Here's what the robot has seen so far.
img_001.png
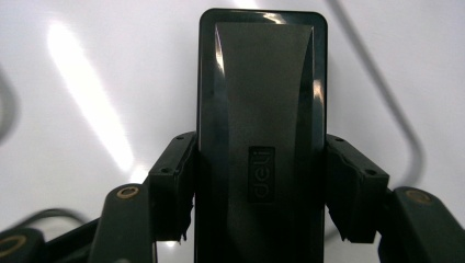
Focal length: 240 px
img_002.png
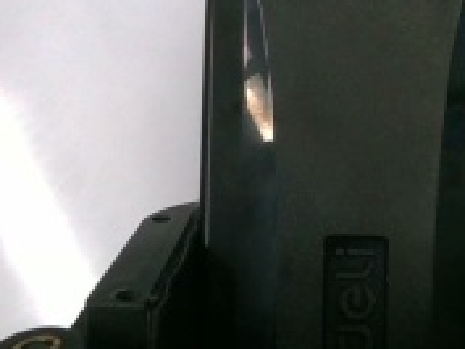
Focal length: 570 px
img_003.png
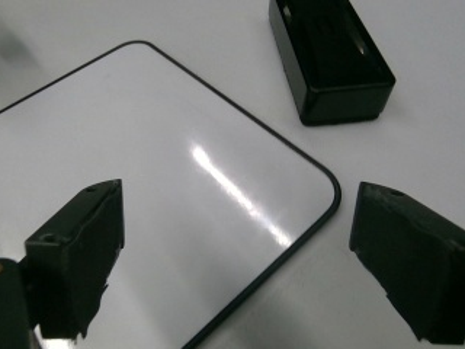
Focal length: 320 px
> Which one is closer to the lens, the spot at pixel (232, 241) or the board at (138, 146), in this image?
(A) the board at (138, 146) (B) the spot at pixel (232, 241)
(B)
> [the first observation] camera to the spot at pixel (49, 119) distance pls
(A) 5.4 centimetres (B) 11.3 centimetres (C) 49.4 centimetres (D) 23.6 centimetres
(B)
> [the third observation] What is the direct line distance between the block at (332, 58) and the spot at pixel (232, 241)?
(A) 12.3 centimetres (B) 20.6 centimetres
(A)
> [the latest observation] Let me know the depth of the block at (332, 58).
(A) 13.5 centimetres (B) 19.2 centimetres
(B)
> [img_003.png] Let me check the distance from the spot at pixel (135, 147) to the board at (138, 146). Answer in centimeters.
0.2 centimetres
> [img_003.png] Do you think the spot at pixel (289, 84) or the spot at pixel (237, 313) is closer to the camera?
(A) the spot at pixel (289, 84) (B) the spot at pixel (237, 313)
(B)
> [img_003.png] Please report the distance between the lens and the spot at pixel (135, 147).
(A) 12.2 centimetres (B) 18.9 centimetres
(B)
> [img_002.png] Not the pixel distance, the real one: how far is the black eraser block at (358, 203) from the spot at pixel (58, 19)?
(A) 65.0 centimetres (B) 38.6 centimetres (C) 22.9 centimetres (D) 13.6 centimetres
(D)
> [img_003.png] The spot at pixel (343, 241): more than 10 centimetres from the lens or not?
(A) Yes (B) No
(A)
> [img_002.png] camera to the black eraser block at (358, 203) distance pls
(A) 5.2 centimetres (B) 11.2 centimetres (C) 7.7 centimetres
(C)
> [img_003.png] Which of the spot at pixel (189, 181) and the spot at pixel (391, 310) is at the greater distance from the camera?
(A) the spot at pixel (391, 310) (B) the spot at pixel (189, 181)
(B)
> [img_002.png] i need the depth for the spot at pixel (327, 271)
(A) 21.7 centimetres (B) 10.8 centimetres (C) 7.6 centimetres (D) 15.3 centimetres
(C)
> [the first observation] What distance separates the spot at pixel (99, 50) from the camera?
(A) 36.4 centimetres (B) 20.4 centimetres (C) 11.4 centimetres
(C)
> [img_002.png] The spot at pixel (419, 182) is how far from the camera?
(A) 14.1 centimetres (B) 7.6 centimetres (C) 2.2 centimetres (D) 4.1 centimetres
(B)
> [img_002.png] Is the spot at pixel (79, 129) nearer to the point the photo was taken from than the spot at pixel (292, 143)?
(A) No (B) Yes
(A)
